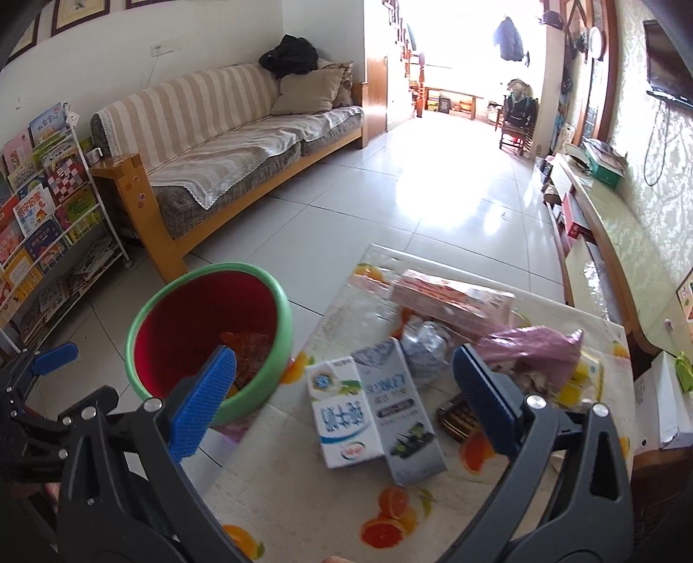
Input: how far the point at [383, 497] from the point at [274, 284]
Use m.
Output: 0.28
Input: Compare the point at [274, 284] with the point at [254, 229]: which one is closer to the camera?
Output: point at [274, 284]
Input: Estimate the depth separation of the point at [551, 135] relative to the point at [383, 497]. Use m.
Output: 1.74
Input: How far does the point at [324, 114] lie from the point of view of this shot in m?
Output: 1.54
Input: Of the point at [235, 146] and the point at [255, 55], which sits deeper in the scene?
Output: point at [255, 55]
